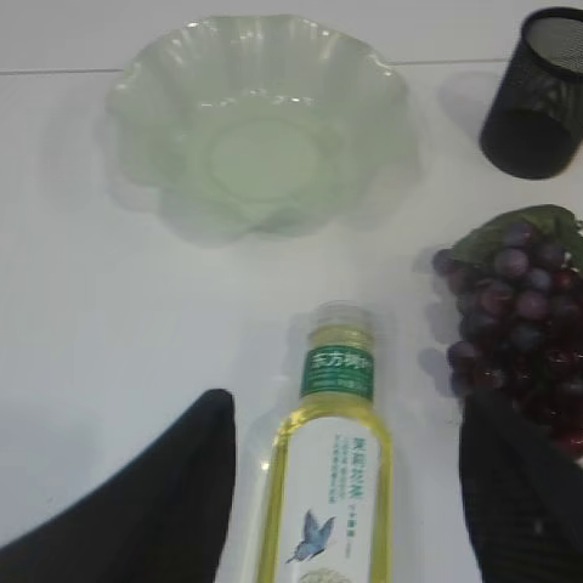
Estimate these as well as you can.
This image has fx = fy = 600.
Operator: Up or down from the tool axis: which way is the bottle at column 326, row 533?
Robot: down
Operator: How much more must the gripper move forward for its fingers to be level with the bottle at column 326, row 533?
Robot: approx. 10.0 cm
